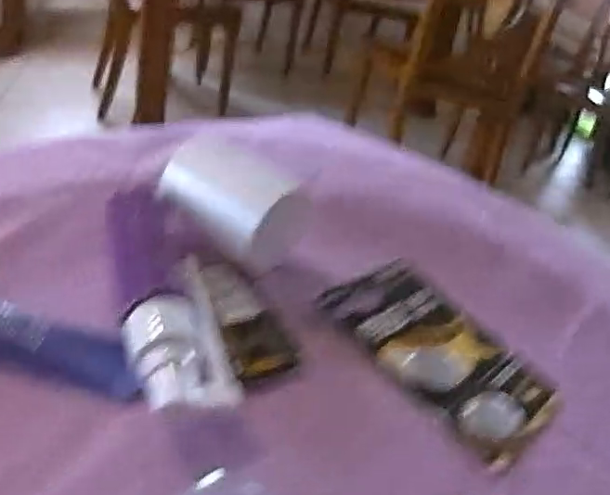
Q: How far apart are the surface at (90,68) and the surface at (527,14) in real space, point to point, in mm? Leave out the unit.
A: 1879
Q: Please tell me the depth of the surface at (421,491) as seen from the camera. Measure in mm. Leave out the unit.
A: 162
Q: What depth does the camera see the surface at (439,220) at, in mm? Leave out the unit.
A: 293
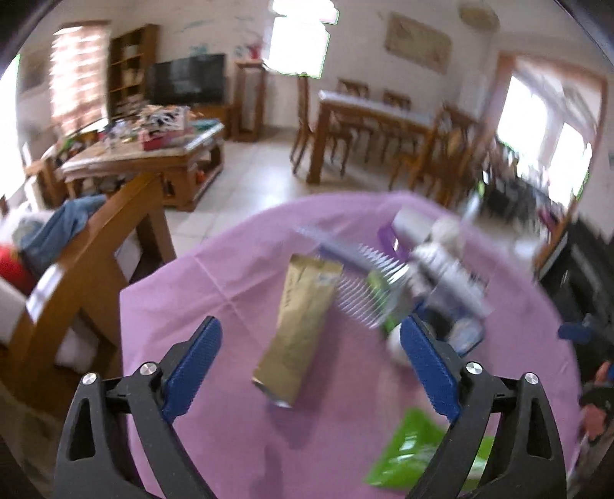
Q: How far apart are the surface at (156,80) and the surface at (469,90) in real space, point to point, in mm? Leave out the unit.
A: 4332
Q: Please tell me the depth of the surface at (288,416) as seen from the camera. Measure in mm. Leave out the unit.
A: 153
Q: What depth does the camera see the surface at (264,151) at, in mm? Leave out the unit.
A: 2525
